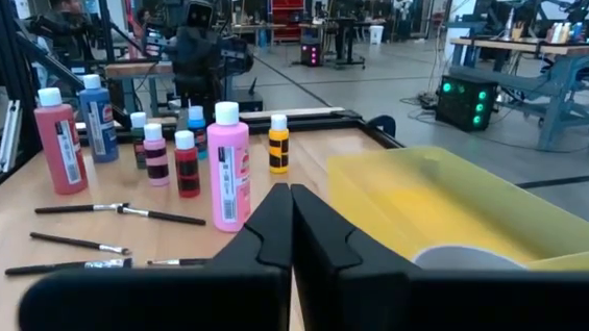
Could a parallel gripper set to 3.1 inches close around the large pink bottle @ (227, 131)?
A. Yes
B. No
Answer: A. Yes
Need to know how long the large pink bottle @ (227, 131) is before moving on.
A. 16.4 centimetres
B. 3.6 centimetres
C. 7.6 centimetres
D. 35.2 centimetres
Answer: A. 16.4 centimetres
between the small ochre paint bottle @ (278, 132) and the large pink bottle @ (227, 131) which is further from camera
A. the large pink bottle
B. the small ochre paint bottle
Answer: B. the small ochre paint bottle
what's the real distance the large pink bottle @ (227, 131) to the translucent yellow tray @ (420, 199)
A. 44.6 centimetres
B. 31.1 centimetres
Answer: B. 31.1 centimetres
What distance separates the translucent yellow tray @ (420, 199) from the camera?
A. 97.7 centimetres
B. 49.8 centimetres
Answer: B. 49.8 centimetres
